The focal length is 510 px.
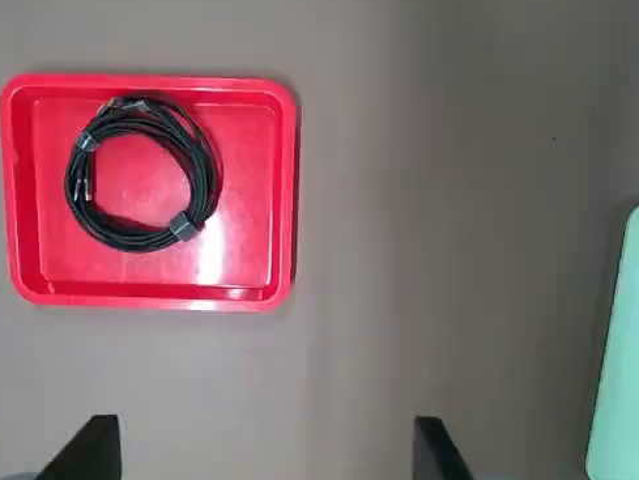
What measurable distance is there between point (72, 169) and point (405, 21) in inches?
16.24

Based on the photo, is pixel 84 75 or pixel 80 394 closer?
pixel 84 75

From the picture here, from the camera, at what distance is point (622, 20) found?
1.944 feet

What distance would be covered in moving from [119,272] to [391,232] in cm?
33.4

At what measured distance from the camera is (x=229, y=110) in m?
0.590

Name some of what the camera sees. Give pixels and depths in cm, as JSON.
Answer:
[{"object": "bright red square plastic tray", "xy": [149, 191], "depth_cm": 59.9}]

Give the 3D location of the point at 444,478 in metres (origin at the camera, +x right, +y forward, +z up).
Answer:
(0.026, 0.106, -0.050)

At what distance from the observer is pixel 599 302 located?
634 mm

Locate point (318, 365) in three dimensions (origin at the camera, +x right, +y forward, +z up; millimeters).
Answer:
(-2, 633, -158)

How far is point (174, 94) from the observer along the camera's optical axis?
567 mm

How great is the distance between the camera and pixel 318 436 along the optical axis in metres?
0.645

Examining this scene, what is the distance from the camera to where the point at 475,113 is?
1.968 ft

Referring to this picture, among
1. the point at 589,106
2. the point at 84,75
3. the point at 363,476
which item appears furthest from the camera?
the point at 363,476

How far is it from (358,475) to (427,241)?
0.319 meters

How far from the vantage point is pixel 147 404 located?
633 mm

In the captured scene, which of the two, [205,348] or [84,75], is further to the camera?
[205,348]

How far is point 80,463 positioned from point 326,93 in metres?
0.531

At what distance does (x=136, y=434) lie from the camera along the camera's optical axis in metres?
0.638
